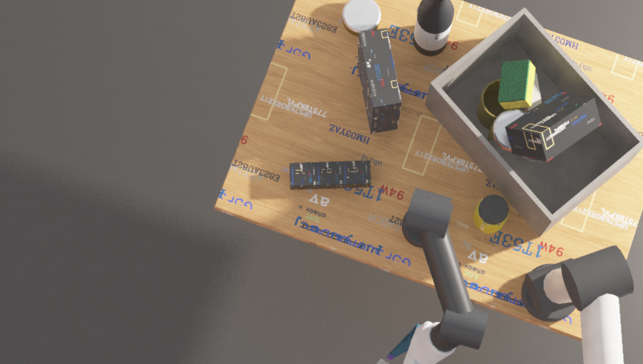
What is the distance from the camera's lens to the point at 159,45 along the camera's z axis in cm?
386.4

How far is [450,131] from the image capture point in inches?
118.55

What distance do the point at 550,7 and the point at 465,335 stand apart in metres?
1.663

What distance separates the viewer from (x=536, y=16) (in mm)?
3874

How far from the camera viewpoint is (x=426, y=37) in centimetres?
295.6

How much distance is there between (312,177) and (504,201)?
412 millimetres

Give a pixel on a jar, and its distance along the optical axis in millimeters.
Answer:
(490,214), 2886 millimeters

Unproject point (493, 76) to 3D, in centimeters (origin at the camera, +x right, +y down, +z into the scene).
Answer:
(37.8, -23.3, 305.4)

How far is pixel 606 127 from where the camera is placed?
2.957m

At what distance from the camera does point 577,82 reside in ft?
9.575

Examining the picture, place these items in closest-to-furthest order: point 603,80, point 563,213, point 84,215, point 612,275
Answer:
point 612,275
point 563,213
point 603,80
point 84,215

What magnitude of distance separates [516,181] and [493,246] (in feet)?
0.662

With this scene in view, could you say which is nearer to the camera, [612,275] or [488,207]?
[612,275]

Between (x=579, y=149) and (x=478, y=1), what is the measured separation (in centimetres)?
98.0

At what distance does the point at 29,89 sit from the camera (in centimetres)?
383.8

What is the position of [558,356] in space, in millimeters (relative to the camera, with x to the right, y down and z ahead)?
(624, 461, 3660)

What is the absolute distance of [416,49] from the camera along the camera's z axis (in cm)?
307.1

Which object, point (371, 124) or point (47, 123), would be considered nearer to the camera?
point (371, 124)

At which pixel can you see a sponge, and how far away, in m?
[516,84], 2.871 m
